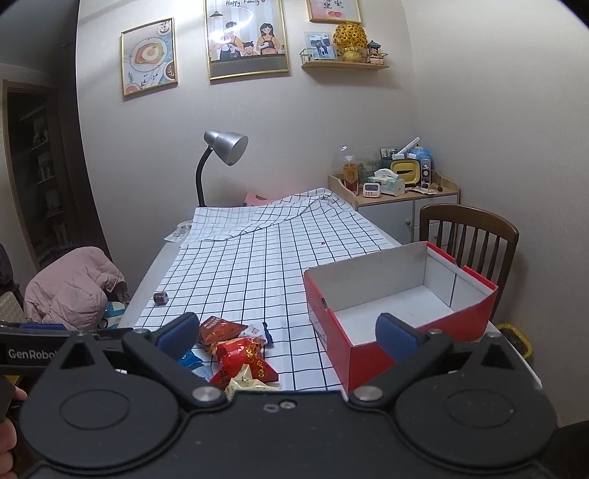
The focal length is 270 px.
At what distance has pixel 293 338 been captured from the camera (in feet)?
1.591

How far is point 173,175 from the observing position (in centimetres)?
124.1

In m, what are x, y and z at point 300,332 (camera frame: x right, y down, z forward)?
(0.021, 0.150, 0.496)

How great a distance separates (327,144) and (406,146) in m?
0.443

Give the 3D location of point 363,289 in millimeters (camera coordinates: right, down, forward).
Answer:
(149, 75, 534)

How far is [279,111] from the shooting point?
1218mm

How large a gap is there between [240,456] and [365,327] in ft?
1.581

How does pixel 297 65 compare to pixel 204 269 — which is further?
pixel 297 65

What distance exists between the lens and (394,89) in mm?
1245

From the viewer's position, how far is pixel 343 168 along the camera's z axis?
1195mm

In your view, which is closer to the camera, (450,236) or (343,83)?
(450,236)

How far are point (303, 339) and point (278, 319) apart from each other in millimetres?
82

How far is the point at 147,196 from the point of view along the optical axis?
4.105 feet

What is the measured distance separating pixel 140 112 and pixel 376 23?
4.440ft

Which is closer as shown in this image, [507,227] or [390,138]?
[507,227]

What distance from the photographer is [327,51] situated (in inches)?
41.61

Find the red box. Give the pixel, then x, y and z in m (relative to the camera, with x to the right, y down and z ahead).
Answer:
[372, 353], at (0.104, 0.128, 0.316)

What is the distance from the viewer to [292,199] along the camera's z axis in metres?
1.255
